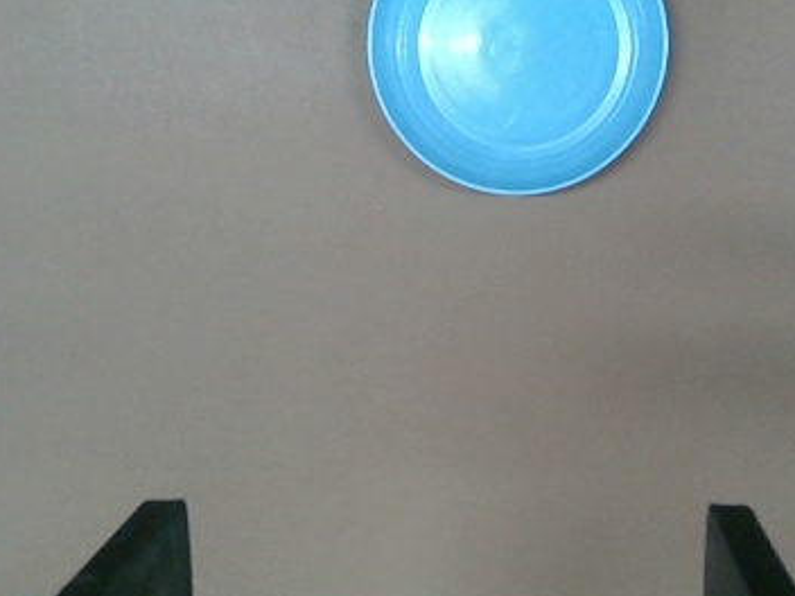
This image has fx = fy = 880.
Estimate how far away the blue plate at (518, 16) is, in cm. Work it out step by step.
True span ≈ 19.8 cm
Edges: (369, 42), (667, 42)
Apparent span = 667 − 369 = 298 px
Depth = focal length × true span ÷ apparent span = 880 × 19.8 ÷ 298 = 58.5 cm
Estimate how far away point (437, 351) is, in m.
0.633
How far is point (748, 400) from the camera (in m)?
0.629
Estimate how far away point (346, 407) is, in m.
0.642
